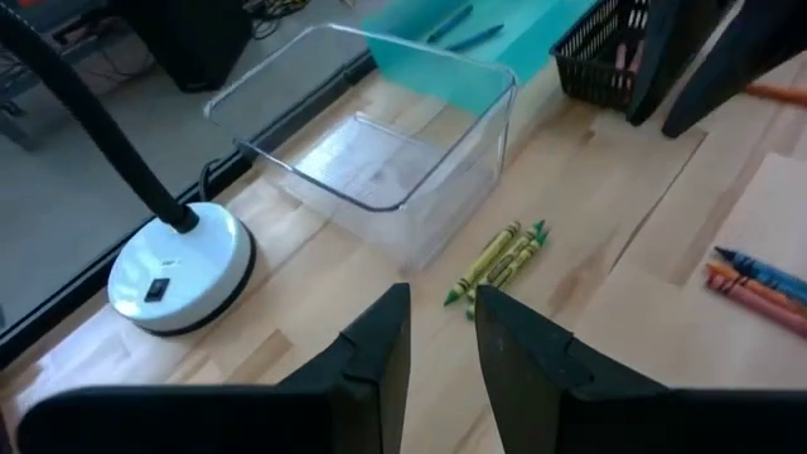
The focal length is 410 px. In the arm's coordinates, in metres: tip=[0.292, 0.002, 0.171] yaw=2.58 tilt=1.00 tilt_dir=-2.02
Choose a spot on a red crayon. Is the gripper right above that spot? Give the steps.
Red crayon: pixel (740, 295)
Where the gripper would land: (473, 435)
Gap right in the image ≈ 0.181 m
Gap up in the image ≈ 0.074 m
Image right, in the arm's axes = (cos(yaw), sin(yaw)) = (cos(2.58), sin(2.58)) = (-0.846, 0.533)
Image up, in the arm's axes = (-sin(yaw), cos(yaw)) = (-0.533, -0.846)
Move = gap right × image right + gap up × image up = 0.181 × (-0.846, 0.533) + 0.074 × (-0.533, -0.846) = (-0.193, 0.034) m
Target = tip + move = (0.292, 0.002) + (-0.193, 0.034) = (0.099, 0.036) m
Distance to move = √((-0.193)² + 0.034²) = 0.196 m
Lined up (within 0.02 m)? 0.196 ≥ 0.02, so no
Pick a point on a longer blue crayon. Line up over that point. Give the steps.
Longer blue crayon: pixel (749, 266)
Where the gripper would land: (473, 435)
Gap right in the image ≈ 0.195 m
Gap up in the image ≈ 0.094 m
Image right, in the arm's axes = (cos(yaw), sin(yaw)) = (cos(2.58), sin(2.58)) = (-0.846, 0.533)
Image up, in the arm's axes = (-sin(yaw), cos(yaw)) = (-0.533, -0.846)
Move = gap right × image right + gap up × image up = 0.195 × (-0.846, 0.533) + 0.094 × (-0.533, -0.846) = (-0.215, 0.024) m
Target = tip + move = (0.292, 0.002) + (-0.215, 0.024) = (0.077, 0.026) m
Distance to move = √((-0.215)² + 0.024²) = 0.216 m
Lined up to begin with (within 0.02 m)? 0.216 ≥ 0.02, so no
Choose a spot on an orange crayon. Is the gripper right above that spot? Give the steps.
Orange crayon: pixel (719, 269)
Where the gripper would land: (473, 435)
Gap right in the image ≈ 0.177 m
Gap up in the image ≈ 0.095 m
Image right, in the arm's axes = (cos(yaw), sin(yaw)) = (cos(2.58), sin(2.58)) = (-0.846, 0.533)
Image up, in the arm's axes = (-sin(yaw), cos(yaw)) = (-0.533, -0.846)
Move = gap right × image right + gap up × image up = 0.177 × (-0.846, 0.533) + 0.095 × (-0.533, -0.846) = (-0.200, 0.014) m
Target = tip + move = (0.292, 0.002) + (-0.200, 0.014) = (0.092, 0.016) m
Distance to move = √((-0.200)² + 0.014²) = 0.200 m
Lined up (within 0.02 m)? 0.200 ≥ 0.02, so no
